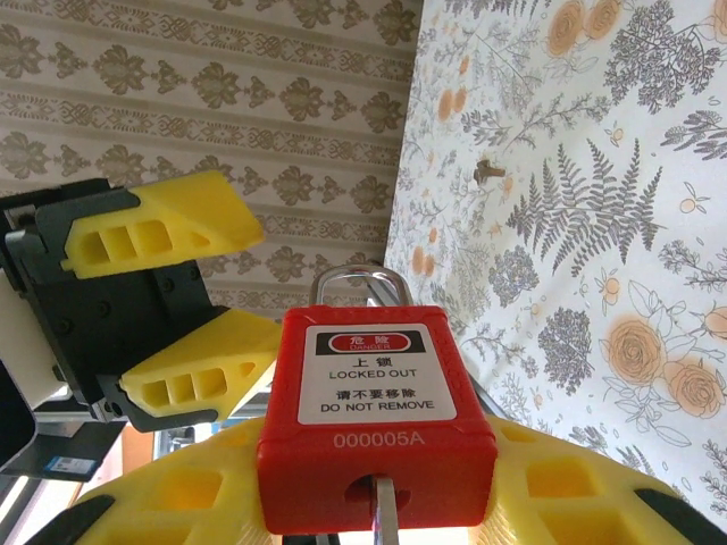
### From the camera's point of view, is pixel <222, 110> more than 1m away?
no

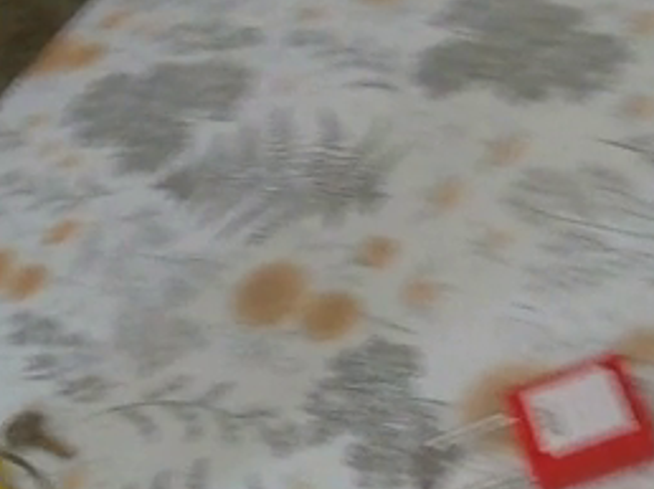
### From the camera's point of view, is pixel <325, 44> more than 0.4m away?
yes

